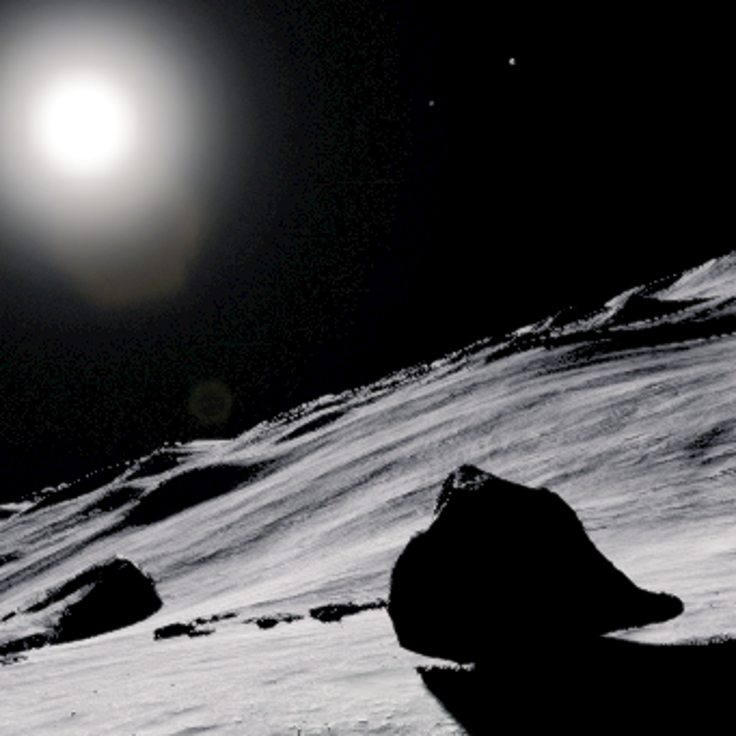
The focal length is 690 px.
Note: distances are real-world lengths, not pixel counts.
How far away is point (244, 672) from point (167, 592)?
52.8m

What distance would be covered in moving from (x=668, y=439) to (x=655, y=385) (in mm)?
26875

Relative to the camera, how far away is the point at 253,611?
23704mm

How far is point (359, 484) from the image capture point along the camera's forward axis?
76964mm

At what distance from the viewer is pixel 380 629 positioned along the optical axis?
12626 mm

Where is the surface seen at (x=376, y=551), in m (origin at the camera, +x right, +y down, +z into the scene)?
(0.30, 9.59, 34.81)

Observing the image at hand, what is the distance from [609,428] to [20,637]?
146 ft

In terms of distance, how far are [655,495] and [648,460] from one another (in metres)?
9.65

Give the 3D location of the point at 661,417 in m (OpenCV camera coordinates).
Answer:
(20.21, 4.26, 53.65)

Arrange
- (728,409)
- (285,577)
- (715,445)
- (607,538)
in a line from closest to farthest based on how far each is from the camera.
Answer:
(607,538) → (285,577) → (715,445) → (728,409)

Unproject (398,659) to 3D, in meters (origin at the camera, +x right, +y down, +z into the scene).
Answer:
(0.40, 4.15, 9.40)

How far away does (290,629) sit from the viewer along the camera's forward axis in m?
15.6

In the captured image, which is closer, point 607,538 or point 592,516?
point 607,538

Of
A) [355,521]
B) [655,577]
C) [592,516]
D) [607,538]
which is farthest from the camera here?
[355,521]

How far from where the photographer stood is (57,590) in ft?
179

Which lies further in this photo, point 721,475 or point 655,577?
point 721,475

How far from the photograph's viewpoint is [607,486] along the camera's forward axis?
37593 mm

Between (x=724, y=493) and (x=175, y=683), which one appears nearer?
(x=175, y=683)

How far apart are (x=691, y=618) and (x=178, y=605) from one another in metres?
45.5

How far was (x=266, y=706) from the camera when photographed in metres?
7.84

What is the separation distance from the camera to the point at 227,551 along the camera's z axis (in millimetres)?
67784

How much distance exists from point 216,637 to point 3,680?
5.29 metres

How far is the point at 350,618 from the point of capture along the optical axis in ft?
53.1
